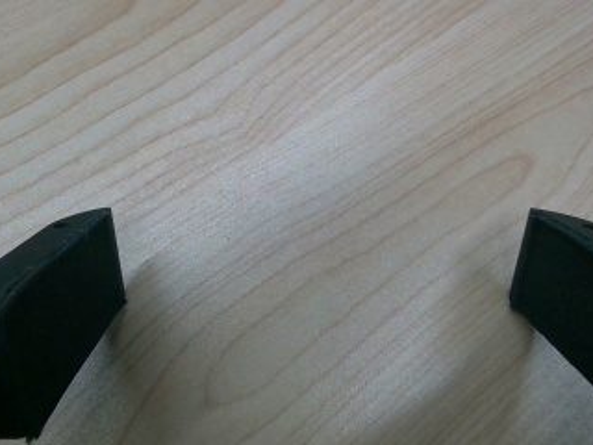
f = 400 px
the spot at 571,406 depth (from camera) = 3.6 in
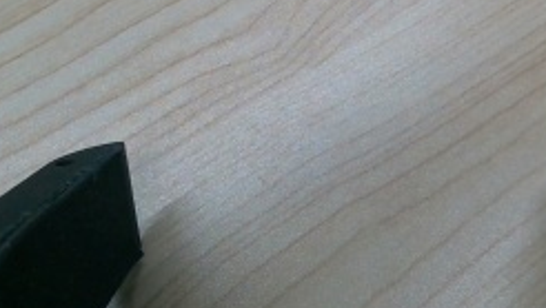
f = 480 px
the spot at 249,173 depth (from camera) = 4.2 in
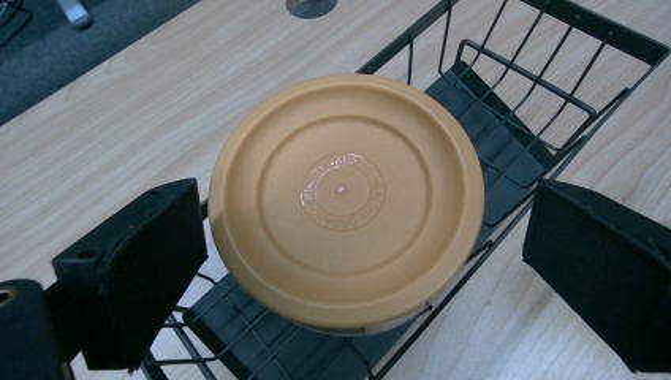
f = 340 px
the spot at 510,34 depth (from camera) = 11.3 in
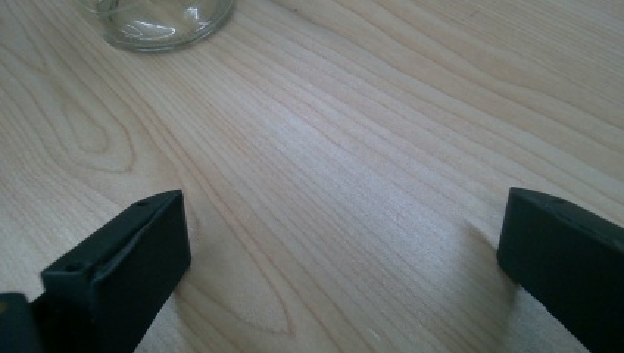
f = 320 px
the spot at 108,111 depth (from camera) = 4.8 in
